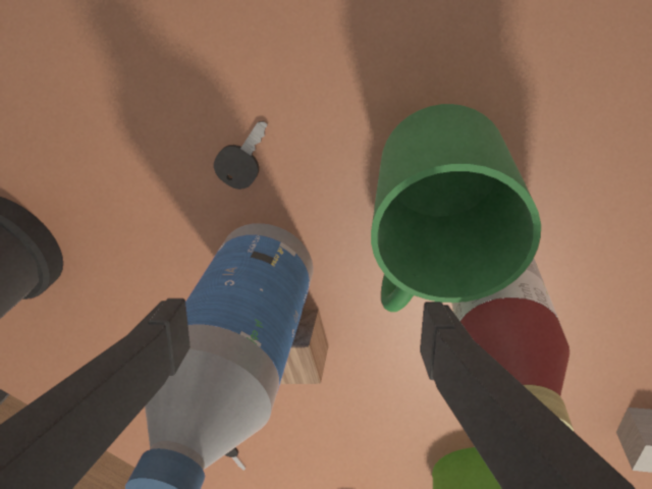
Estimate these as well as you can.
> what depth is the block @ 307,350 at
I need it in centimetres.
Approx. 31.0 centimetres.
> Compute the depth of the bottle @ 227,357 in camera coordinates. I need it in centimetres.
Approx. 20.9 centimetres.
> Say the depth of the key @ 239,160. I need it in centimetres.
Approx. 27.7 centimetres.
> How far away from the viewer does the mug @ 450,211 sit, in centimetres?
Approx. 27.2 centimetres.
